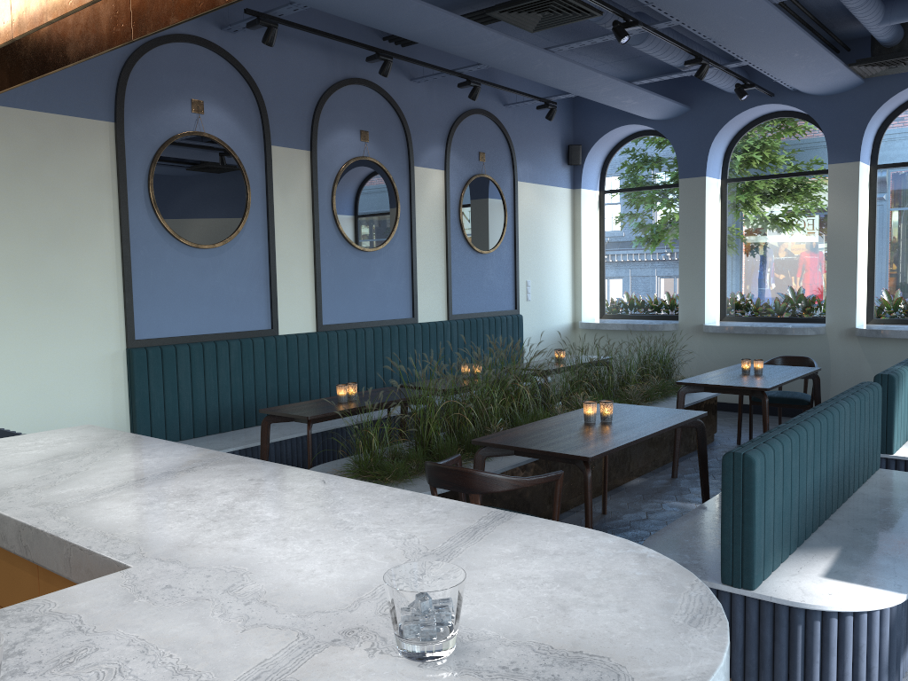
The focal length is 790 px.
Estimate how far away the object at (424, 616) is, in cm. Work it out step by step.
Opposite edges: (424, 560), (424, 659)
Physical span ≈ 13.2 cm
Span in the image = 659 − 560 = 99 px
Depth = focal length × physical span / span in the image = 790 × 13.2 / 99 = 105.3 cm
